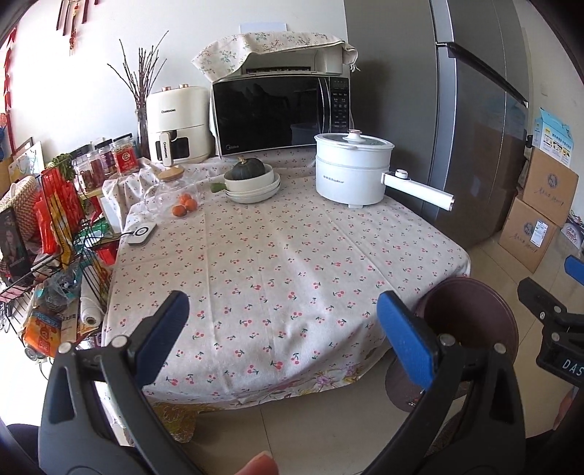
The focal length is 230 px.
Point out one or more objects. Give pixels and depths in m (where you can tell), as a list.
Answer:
- white remote (141, 234): 0.506 m
- white electric pot (352, 172): 0.541 m
- bin (470, 318)
- squash (248, 167): 0.622 m
- cherry-print tablecloth (277, 256): 0.448 m
- air fryer (179, 124): 0.639 m

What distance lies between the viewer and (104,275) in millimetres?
429

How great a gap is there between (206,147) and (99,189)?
0.465 metres

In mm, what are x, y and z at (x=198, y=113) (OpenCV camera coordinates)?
(-288, -396, 656)

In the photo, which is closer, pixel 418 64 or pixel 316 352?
pixel 316 352

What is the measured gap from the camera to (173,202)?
66.4 cm

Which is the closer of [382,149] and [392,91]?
[382,149]

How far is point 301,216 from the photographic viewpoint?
567mm

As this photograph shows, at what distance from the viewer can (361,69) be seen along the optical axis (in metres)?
0.749

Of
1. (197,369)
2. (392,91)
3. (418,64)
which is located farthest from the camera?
(392,91)

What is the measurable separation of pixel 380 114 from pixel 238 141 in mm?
560

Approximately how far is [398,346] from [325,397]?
517 millimetres

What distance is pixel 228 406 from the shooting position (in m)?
0.329

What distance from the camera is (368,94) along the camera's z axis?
769 mm

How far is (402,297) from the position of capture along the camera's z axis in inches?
12.61

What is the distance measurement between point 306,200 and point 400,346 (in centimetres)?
58.1

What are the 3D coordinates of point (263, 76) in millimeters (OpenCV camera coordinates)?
(-57, -459, 557)

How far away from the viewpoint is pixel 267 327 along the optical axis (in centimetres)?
30.7
